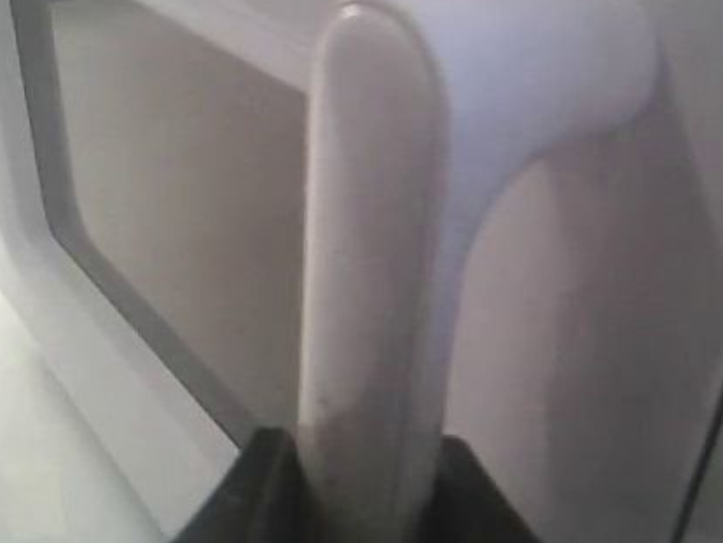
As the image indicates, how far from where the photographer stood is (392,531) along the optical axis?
0.090m

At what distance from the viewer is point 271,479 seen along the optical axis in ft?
0.317

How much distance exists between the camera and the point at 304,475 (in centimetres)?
10.6

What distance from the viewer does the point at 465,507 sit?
0.298 ft
